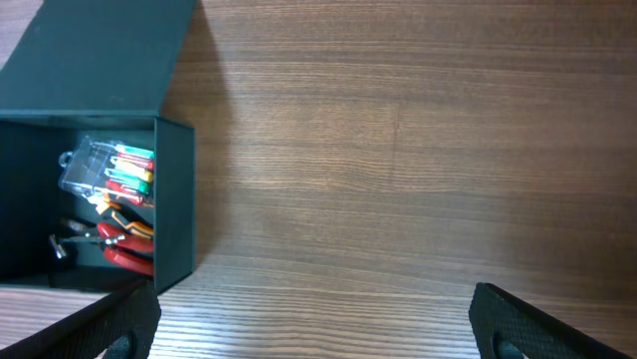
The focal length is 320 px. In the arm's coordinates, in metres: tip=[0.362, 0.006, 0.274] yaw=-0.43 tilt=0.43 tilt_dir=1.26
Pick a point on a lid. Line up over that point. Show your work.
Lid: at (90, 65)
Where the gripper would land: (329, 207)
Gap right in the image ~ -0.260 m
Gap up in the image ~ 0.157 m
Image right, in the arm's axes = (cos(yaw), sin(yaw)) = (cos(-0.43), sin(-0.43)) = (0.909, -0.417)
Image up, in the arm's axes = (-sin(yaw), cos(yaw)) = (0.417, 0.909)
Move = gap right * image right + gap up * image up = -0.260 * (0.909, -0.417) + 0.157 * (0.417, 0.909) = (-0.171, 0.251) m
New position = tip + move = (0.362, 0.006) + (-0.171, 0.251) = (0.191, 0.257) m
Length of the move = sqrt((-0.171)**2 + 0.251**2) = 0.304 m
Lined up already (within 0.02 m)? 0.304 >= 0.02, so no
